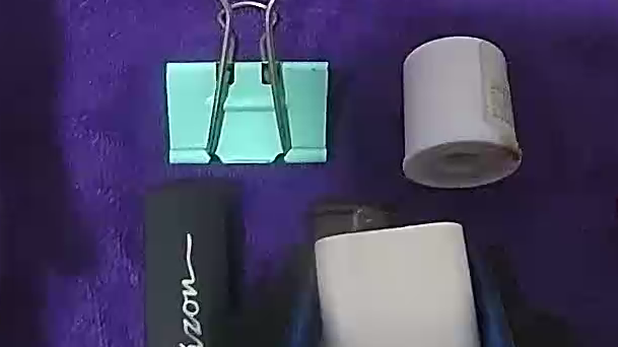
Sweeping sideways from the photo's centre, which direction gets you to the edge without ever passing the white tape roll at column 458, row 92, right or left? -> left
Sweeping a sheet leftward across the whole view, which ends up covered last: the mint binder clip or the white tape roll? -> the mint binder clip
